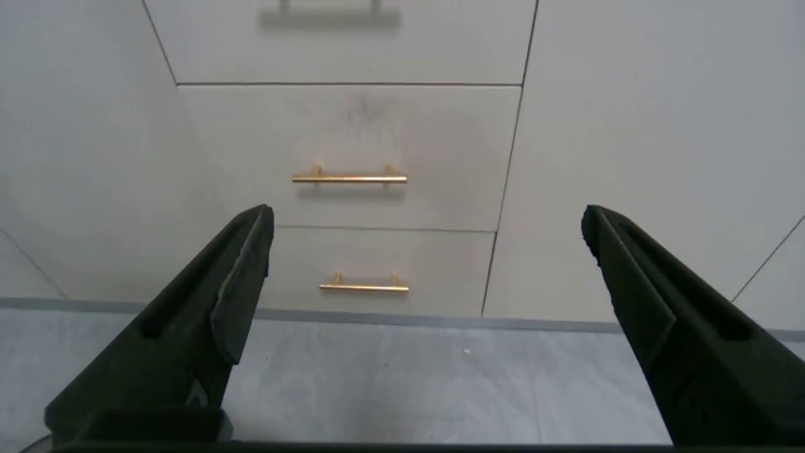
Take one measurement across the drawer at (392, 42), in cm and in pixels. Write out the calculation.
Actual size ≈ 39.2 cm
Opposite edges: (161, 42), (528, 42)
Size in the image = 528 - 161 = 367 px
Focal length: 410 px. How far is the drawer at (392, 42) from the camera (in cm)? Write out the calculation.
Depth = focal length * actual size / size in the image = 410 * 39.2 / 367 = 43.8 cm
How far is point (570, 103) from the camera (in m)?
0.458
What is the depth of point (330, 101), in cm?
47.1
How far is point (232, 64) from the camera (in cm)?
45.0
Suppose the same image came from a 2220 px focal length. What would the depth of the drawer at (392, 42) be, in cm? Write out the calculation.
Depth = focal length * actual size / size in the image = 2220 * 39.2 / 367 = 237.1 cm
